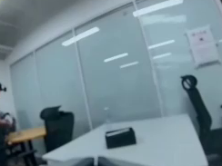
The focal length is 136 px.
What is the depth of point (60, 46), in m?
2.412
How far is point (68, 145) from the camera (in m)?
1.090
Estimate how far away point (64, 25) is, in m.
2.382
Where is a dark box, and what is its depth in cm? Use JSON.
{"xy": [119, 136], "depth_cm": 85.4}
